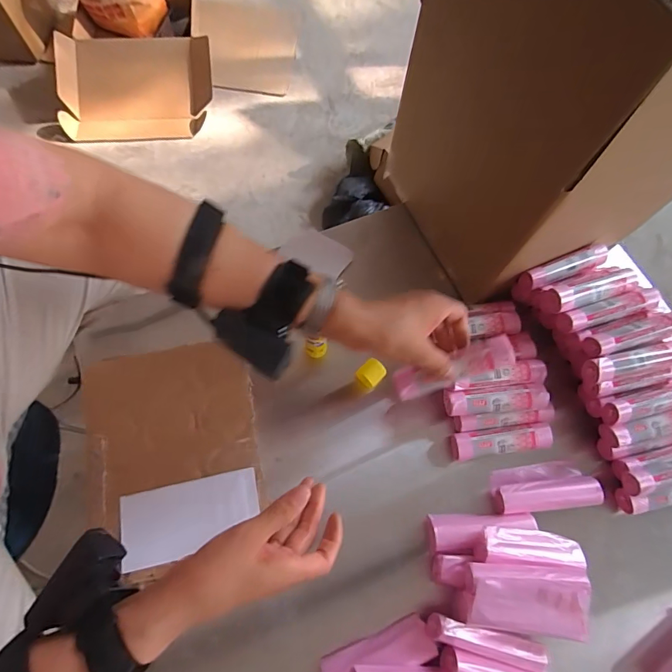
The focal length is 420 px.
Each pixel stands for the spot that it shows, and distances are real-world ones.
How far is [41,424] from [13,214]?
0.415 metres

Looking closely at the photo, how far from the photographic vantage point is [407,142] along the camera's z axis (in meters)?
0.617

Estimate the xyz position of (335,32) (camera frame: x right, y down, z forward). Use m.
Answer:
(-0.001, -1.090, 1.502)

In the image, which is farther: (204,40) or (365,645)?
(204,40)

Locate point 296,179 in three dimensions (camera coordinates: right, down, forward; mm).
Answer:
(-120, -476, 1269)

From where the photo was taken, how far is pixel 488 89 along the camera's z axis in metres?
0.477

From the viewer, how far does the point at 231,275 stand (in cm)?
33.1

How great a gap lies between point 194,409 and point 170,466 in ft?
0.238

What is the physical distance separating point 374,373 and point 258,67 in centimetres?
135.5

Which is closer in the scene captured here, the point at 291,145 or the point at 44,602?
the point at 44,602

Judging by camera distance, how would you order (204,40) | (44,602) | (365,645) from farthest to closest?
(204,40), (365,645), (44,602)

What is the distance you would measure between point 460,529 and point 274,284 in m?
0.359

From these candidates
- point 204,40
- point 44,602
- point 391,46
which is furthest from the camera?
point 391,46

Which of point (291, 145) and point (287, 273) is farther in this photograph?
point (291, 145)

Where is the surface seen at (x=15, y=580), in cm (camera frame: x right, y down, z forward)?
(-35.5, 27.1, 46.3)

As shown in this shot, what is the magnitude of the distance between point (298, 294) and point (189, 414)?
0.270 meters

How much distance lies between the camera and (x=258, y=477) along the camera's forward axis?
20.31 inches

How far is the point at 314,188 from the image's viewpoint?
1261 mm

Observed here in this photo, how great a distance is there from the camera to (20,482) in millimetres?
526

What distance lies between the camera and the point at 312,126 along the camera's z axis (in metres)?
1.372

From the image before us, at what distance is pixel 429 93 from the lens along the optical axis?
54.0 cm

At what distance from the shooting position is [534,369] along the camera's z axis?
528 mm

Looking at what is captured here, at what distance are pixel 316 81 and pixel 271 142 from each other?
0.327 m
